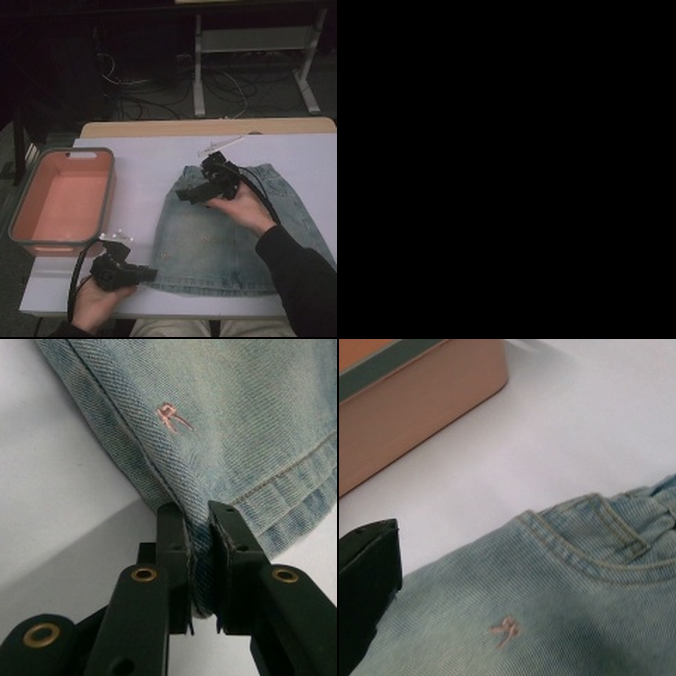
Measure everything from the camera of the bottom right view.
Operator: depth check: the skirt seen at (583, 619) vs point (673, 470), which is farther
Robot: point (673, 470)
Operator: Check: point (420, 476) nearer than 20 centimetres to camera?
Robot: no
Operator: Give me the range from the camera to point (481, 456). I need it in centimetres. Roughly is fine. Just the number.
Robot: 26
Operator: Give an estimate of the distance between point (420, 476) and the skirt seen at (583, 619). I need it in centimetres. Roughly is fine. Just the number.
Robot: 18
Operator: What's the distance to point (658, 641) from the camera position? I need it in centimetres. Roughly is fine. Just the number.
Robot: 14
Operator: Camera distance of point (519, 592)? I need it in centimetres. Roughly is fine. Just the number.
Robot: 17
